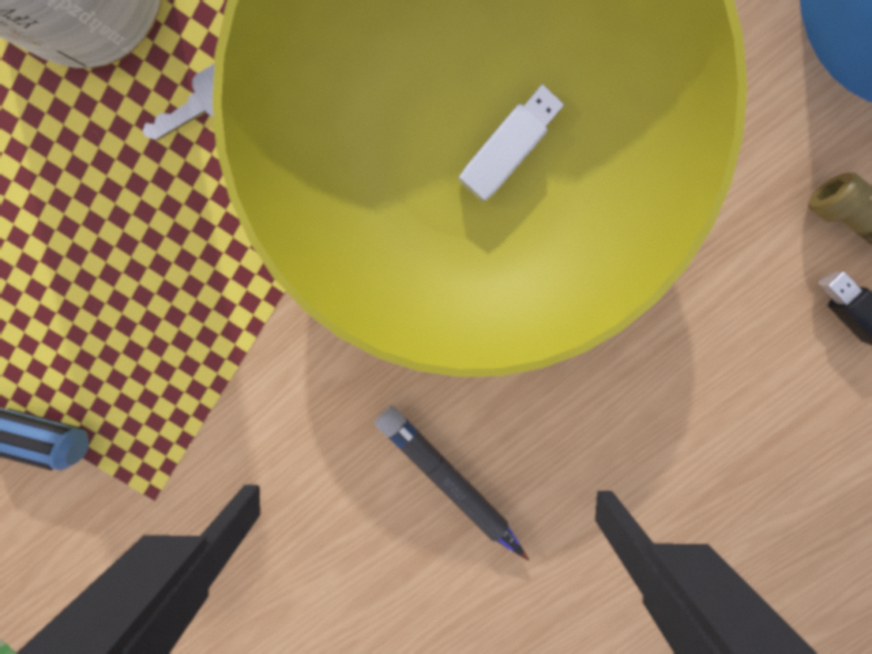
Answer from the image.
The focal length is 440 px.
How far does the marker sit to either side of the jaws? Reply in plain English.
Maybe 0.008 m to the right.
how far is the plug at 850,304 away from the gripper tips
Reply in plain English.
Distance is 0.198 m.
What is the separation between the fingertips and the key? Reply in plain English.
Distance is 0.186 m.
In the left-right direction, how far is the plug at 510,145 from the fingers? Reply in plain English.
0.032 m to the right, more or less.
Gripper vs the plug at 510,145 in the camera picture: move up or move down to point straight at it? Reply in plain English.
Should be up.
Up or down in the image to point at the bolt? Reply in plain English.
Up from the camera's view.
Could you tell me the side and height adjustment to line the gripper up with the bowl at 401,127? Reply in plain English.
The move is 0.012 m to the left and 0.134 m up.
